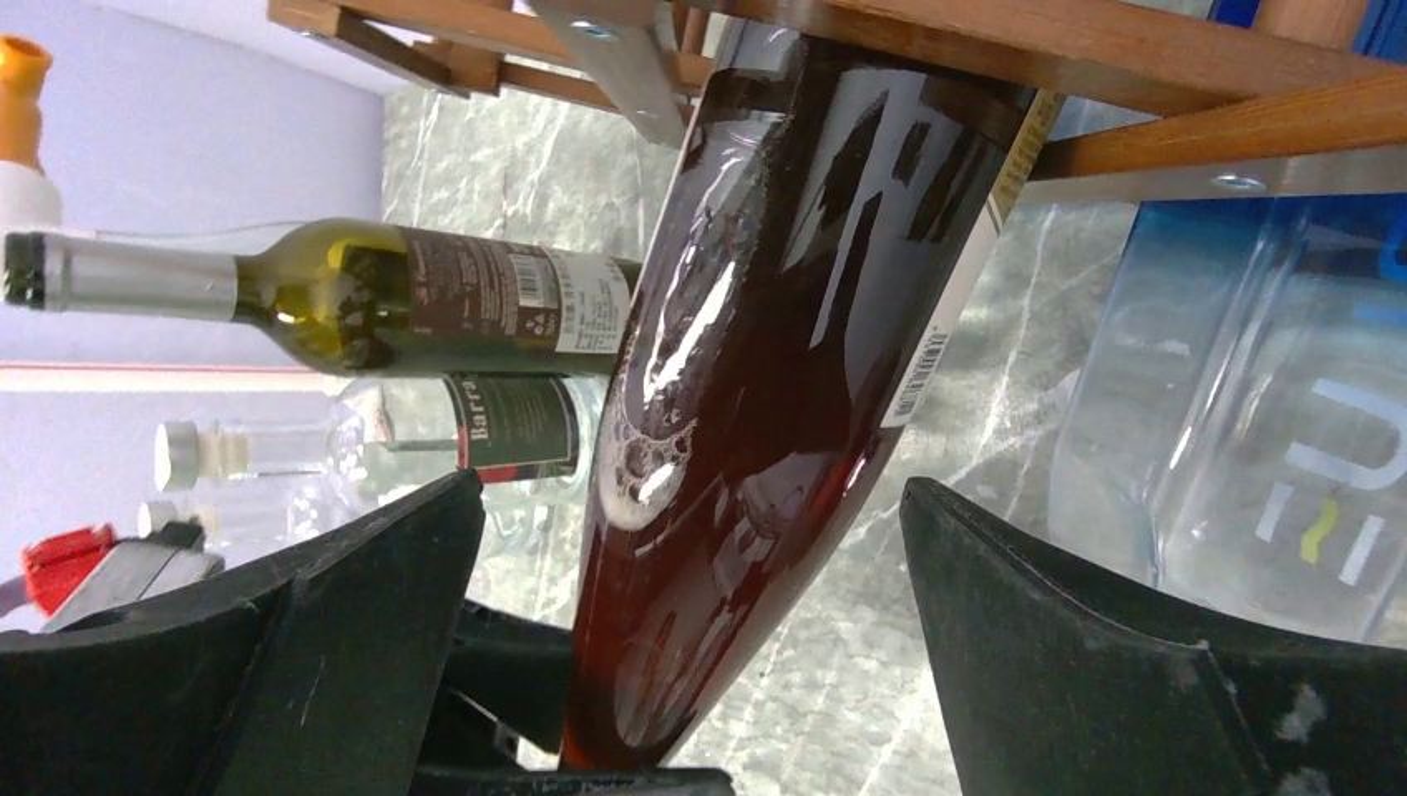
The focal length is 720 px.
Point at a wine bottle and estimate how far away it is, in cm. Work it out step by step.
Location: (384, 299)
Opposite edges: (309, 366), (325, 221)
Size in the image = √((325 − 309)² + (366 − 221)²) = 146 px
Actual size ≈ 6.5 cm
Depth = focal length × actual size ÷ size in the image = 720 × 6.5 ÷ 146 = 32.1 cm
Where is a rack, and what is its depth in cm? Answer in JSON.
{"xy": [1281, 108], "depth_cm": 9.5}
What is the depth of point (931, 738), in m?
0.32
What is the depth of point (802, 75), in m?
0.13
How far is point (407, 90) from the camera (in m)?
0.73
